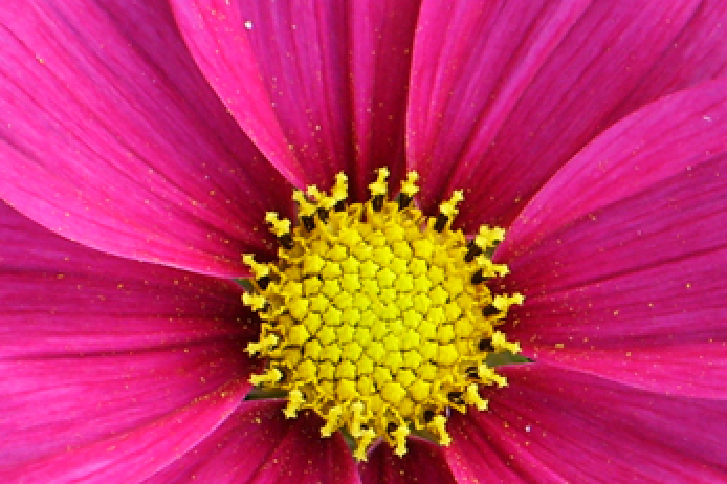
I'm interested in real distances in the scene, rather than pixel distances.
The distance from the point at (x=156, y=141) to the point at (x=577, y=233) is 1 inch.
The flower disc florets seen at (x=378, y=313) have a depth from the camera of 6 inches.
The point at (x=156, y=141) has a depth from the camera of 6 inches.
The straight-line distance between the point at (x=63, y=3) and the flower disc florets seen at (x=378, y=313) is 1 inch.
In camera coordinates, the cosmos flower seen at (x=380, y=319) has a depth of 6 inches.
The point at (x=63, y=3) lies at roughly 5 inches from the camera.
